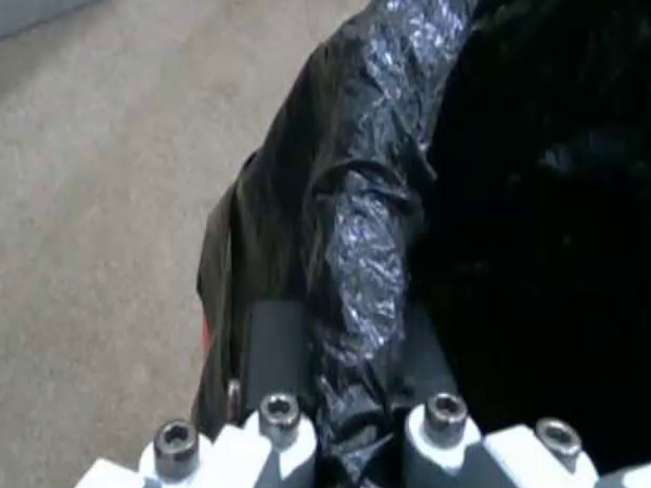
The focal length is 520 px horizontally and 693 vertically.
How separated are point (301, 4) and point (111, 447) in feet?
2.388

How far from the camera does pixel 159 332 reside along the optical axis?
1.642ft

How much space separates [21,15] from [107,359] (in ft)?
1.207

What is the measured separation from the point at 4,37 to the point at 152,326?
34.6 centimetres

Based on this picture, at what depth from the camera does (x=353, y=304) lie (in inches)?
3.75

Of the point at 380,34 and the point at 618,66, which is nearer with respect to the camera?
the point at 380,34

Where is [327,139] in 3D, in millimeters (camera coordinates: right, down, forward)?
(0, -17, 112)

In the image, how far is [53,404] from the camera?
421mm

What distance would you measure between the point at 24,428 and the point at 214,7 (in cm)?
59.8

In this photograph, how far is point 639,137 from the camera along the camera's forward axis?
19.0cm

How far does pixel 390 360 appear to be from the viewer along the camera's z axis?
0.309 ft

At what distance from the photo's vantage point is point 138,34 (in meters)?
0.729

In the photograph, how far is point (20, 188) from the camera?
0.515 meters

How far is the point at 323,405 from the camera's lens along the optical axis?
0.297 ft

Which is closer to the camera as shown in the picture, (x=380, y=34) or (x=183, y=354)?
(x=380, y=34)

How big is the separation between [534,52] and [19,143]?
1.799ft

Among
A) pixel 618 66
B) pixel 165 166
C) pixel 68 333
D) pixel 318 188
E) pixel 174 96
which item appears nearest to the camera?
pixel 318 188

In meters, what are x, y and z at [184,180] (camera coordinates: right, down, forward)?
(-0.171, -0.058, 0.620)

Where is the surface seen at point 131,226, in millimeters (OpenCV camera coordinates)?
(-212, -14, 551)

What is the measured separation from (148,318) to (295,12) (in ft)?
1.922

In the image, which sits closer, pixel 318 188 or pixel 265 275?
pixel 318 188

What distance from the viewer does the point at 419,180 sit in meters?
0.114

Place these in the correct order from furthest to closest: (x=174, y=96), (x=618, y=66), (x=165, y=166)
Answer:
(x=174, y=96)
(x=165, y=166)
(x=618, y=66)
